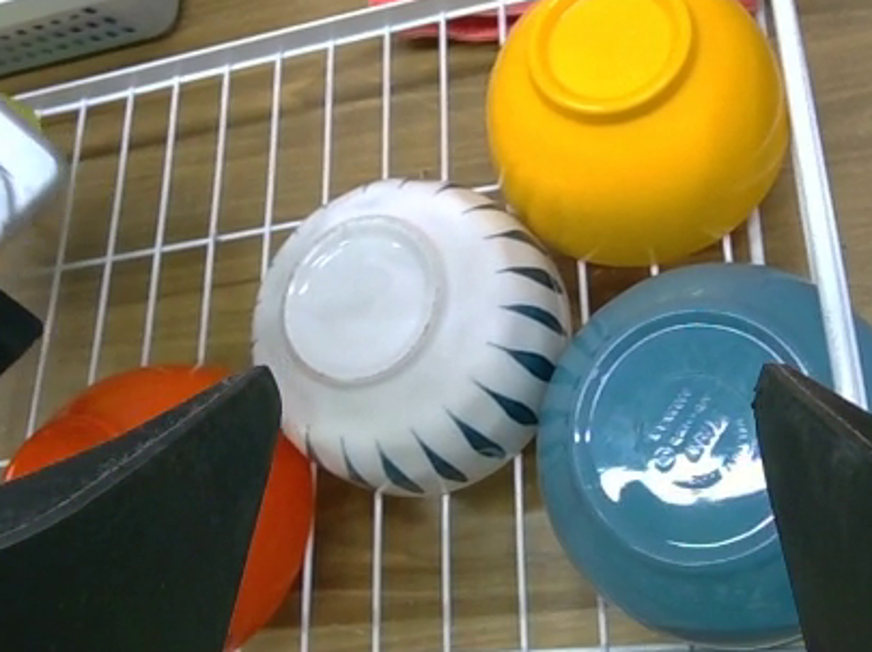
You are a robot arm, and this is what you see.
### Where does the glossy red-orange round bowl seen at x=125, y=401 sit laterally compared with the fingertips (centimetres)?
13.8cm to the left

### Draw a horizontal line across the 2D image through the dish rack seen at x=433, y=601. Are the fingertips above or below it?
above

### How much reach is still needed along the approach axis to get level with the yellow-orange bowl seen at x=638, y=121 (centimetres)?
12.2cm

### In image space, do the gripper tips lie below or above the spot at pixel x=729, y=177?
below

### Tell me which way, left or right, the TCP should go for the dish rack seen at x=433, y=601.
left

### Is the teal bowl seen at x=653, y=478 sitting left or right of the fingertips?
right

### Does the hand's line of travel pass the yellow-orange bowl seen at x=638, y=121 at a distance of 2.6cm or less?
no

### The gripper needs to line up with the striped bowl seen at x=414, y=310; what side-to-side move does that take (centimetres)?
3.4cm to the left

